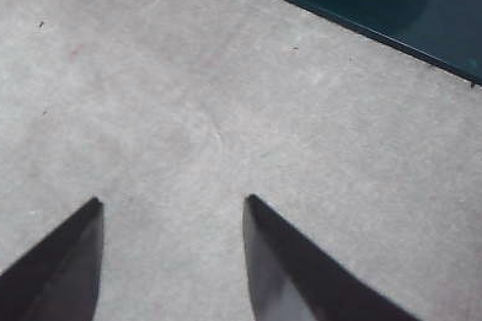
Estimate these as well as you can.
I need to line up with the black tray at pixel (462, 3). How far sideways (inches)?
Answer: right 6.9
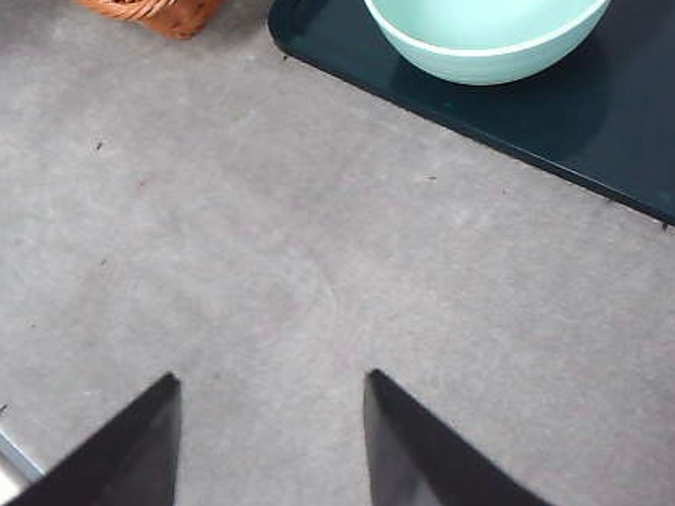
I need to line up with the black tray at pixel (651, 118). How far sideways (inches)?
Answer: right 6.9
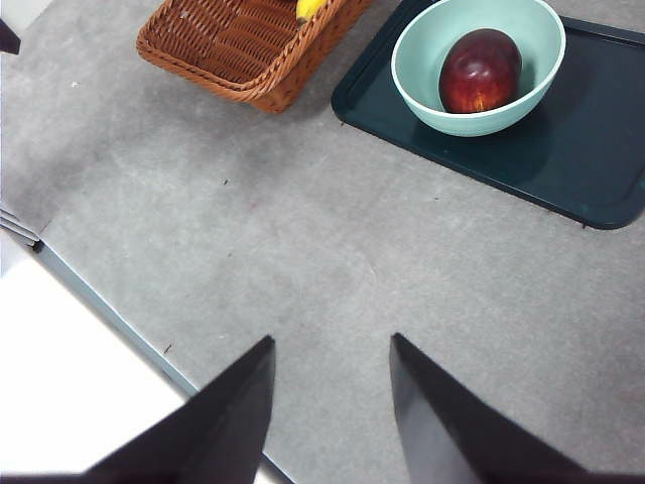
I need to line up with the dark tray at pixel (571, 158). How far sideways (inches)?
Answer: right 6.9
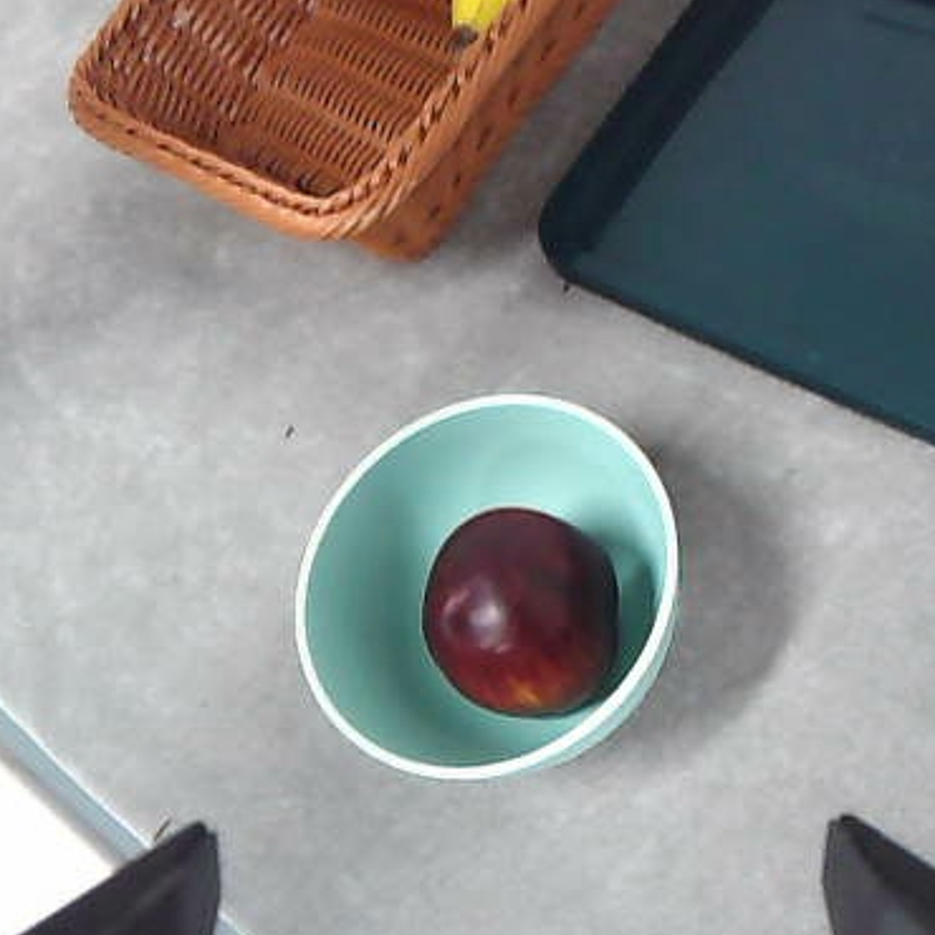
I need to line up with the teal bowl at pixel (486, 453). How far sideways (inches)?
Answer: left 0.5
